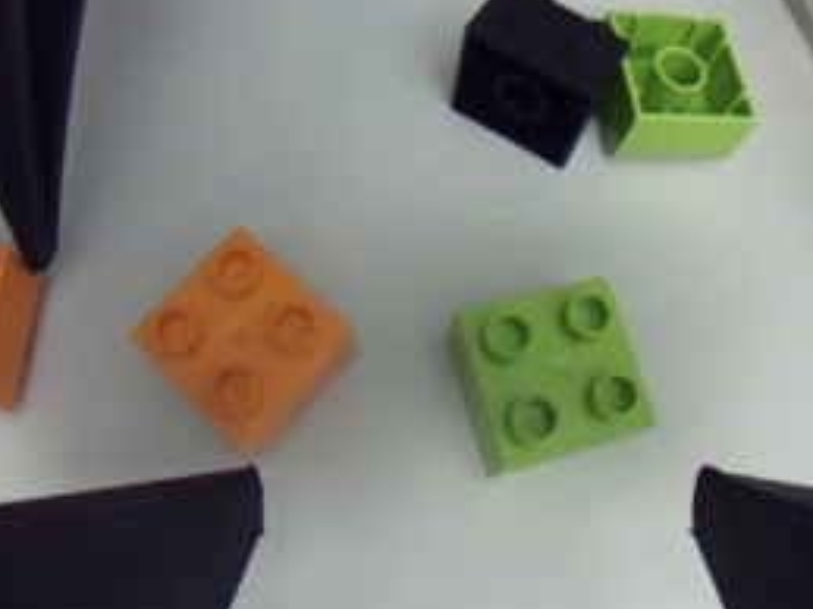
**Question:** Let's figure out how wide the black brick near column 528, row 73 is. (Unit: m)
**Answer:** 0.031 m.

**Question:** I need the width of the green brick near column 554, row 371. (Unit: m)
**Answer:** 0.032 m.

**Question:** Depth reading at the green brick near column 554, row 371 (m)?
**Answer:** 0.133 m.

